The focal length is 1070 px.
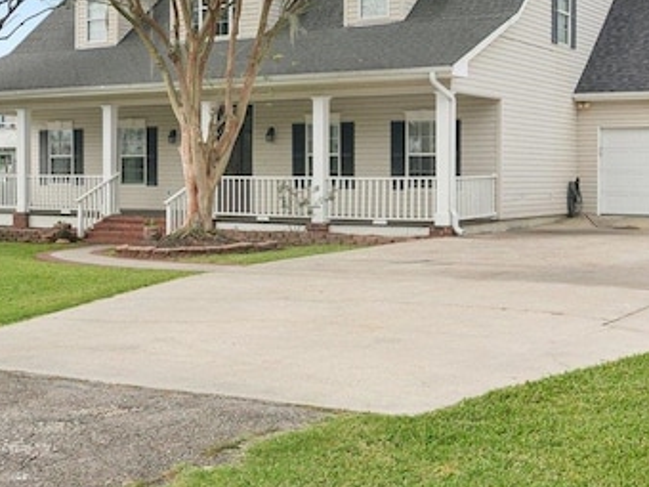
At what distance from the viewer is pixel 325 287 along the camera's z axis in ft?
39.5

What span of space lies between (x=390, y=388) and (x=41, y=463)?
237 centimetres

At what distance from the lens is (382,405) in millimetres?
6449

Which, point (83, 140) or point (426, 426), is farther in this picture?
point (83, 140)

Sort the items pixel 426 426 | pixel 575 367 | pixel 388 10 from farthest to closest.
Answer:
pixel 388 10
pixel 575 367
pixel 426 426

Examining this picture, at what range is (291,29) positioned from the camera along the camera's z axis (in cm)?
2100

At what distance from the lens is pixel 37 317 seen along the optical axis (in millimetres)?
10255

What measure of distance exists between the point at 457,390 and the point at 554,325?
2.62m

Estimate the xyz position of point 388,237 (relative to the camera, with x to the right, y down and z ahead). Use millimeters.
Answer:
(1143, -105, 19176)

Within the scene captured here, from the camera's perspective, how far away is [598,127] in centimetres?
2351

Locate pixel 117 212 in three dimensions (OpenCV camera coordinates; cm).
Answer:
(-444, -65, 2276)

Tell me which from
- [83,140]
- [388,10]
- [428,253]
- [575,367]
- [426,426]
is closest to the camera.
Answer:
[426,426]

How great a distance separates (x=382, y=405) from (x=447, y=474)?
4.99 ft

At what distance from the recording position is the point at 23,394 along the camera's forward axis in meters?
7.06

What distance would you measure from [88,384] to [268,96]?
14.2 metres

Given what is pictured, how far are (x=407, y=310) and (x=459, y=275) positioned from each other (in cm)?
280

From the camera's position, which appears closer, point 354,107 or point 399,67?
point 399,67

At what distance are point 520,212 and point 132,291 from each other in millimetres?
11342

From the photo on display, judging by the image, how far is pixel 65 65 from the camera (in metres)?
24.5

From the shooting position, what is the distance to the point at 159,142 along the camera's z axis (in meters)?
24.7

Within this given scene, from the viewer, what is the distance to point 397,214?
64.8ft

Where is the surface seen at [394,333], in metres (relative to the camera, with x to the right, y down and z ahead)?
(0.58, 0.75, 8.99)

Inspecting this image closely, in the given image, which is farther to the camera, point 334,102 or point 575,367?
point 334,102
